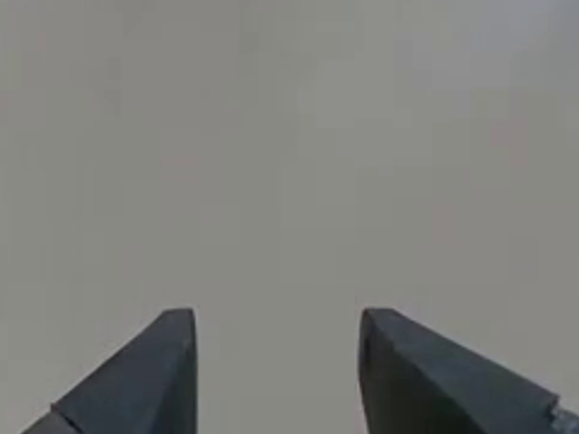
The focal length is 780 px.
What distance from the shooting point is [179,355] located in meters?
0.087

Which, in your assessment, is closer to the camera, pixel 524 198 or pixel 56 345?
pixel 56 345

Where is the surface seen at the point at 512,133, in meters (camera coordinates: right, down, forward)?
(0.099, -0.037, 0.364)

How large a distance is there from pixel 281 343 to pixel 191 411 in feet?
0.652

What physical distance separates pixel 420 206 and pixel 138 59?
14.0 centimetres

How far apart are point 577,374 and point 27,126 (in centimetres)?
23.9

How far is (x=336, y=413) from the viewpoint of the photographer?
28.0 centimetres

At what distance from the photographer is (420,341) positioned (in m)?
0.094

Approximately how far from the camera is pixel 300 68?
36.1 centimetres

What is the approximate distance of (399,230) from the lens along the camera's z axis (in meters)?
0.326

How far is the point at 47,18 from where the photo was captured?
0.350 m

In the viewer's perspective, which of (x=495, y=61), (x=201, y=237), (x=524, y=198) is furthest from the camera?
(x=495, y=61)

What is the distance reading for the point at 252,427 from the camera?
0.271m

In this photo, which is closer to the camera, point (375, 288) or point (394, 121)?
point (375, 288)

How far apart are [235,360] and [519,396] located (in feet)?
0.692

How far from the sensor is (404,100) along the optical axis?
1.191ft

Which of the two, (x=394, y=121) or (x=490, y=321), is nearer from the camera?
(x=490, y=321)

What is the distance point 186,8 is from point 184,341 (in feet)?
0.988

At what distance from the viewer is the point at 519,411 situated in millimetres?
76

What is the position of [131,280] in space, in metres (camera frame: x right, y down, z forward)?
(-0.060, 0.024, 0.291)

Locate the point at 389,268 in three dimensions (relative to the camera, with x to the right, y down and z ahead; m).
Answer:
(0.038, 0.021, 0.316)

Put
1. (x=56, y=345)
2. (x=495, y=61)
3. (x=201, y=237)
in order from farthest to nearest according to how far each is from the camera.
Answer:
(x=495, y=61), (x=201, y=237), (x=56, y=345)

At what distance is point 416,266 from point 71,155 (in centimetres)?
14.7
